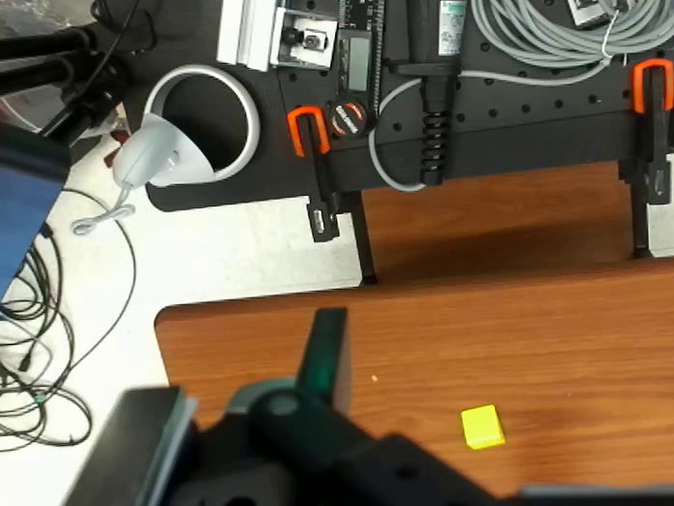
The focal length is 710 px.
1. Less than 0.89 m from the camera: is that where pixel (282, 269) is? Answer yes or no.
No
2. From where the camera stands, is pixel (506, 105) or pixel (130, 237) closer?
Pixel (506, 105), I think.
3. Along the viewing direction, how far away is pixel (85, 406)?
Roughly 1.78 m from the viewpoint.
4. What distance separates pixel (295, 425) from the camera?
I'd estimate 0.11 m.
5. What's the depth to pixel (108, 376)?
Its depth is about 1.73 m.
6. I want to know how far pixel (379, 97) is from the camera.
Close to 0.58 m.
